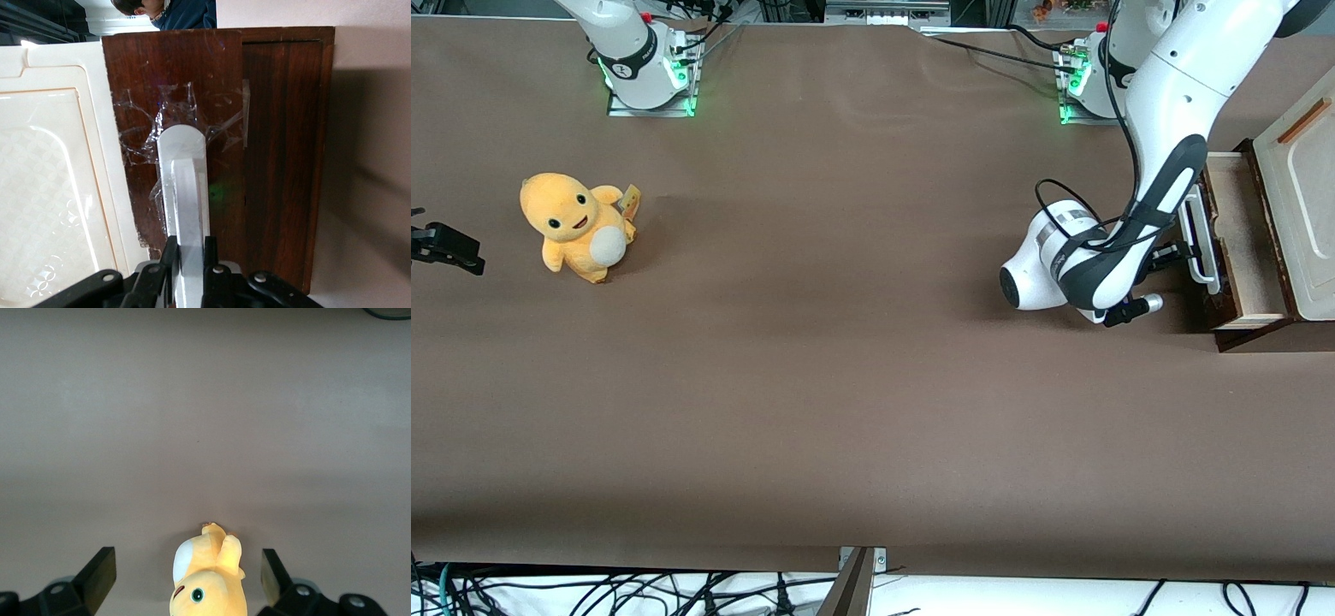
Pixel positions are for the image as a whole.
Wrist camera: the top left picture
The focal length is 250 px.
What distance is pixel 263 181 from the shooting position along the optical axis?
29.0 centimetres

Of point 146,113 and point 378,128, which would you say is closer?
point 146,113

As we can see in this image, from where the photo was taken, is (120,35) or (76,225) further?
(76,225)

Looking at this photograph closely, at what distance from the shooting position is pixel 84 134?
0.841ft

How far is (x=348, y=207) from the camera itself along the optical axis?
0.252m

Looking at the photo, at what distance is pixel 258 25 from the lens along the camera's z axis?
1.348 ft

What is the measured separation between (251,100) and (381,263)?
189 millimetres

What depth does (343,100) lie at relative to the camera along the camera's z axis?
237mm

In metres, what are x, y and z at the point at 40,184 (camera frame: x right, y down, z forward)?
(-0.178, 0.028, 0.264)

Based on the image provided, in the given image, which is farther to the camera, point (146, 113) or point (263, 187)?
point (263, 187)

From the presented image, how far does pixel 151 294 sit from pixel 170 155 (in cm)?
8.3

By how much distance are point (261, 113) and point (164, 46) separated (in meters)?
0.142

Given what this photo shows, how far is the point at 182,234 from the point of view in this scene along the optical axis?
13.9 cm

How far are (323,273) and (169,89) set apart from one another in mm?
307

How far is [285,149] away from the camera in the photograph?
27.7 cm

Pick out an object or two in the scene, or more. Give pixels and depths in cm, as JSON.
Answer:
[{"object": "white bar handle", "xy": [185, 192], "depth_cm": 13.9}]

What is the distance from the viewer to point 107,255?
297mm

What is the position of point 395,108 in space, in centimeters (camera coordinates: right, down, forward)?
(14.0, -3.7, 18.4)
